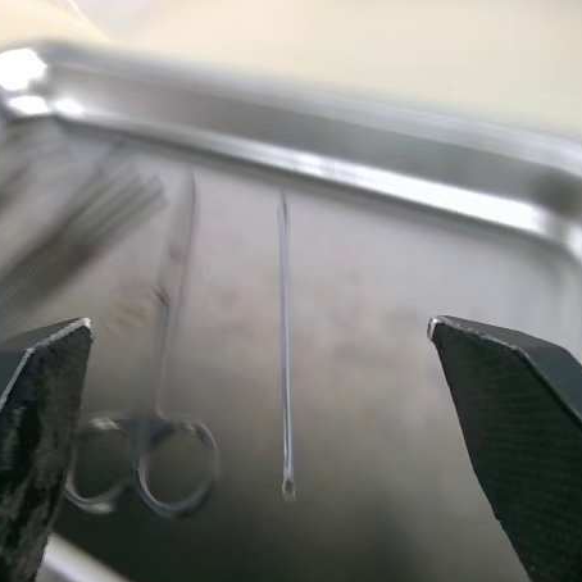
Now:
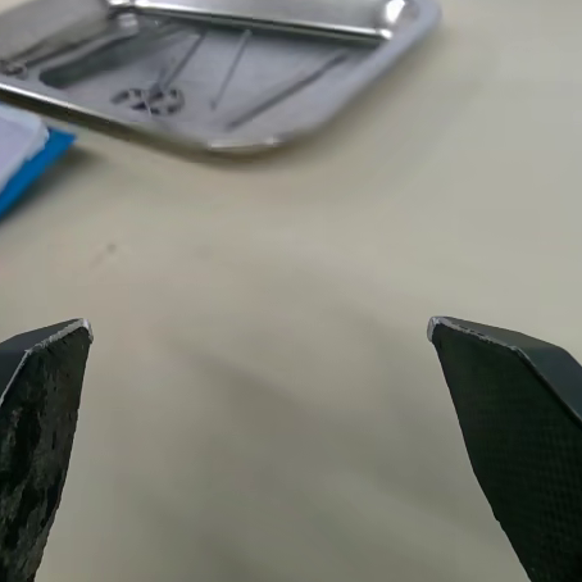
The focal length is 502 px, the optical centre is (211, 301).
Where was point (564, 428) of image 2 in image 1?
on the gripper
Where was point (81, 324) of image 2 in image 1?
on the gripper
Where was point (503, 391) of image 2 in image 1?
on the gripper
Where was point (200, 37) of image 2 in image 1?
[184, 165]
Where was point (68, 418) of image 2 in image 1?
on the gripper
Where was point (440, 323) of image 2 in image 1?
on the gripper
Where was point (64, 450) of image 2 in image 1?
on the gripper
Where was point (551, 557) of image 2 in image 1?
on the gripper
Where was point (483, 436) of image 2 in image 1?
on the gripper
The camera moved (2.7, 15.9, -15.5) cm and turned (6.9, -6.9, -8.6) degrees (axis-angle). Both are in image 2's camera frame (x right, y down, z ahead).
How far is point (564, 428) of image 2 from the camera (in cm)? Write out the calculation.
Same point in image 1: it moves with the camera, so can't triangulate
Estimated depth: about 6.2 cm
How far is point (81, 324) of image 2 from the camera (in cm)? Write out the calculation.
Same point in image 1: it moves with the camera, so can't triangulate
Estimated depth: about 9.8 cm
